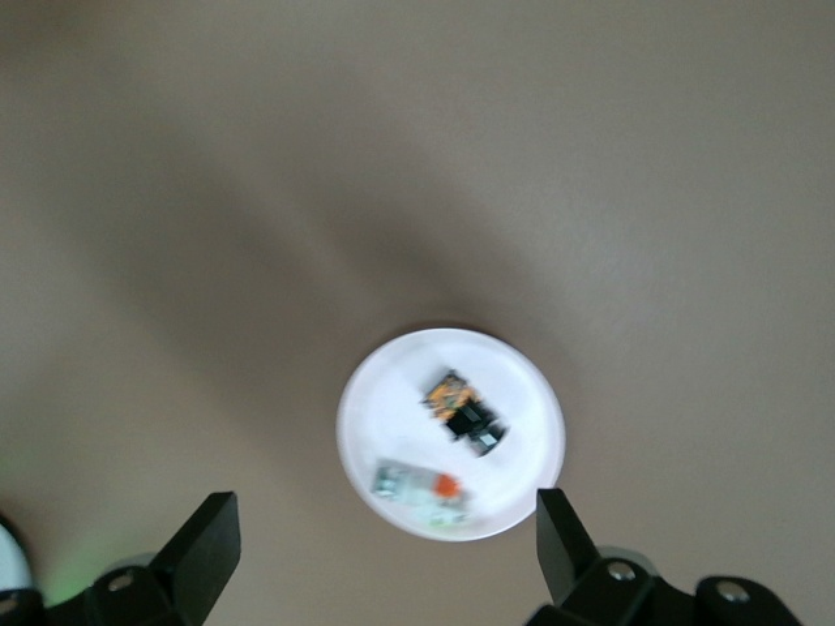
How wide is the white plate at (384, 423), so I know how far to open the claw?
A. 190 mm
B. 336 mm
A

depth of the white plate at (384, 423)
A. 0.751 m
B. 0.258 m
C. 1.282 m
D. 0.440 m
D

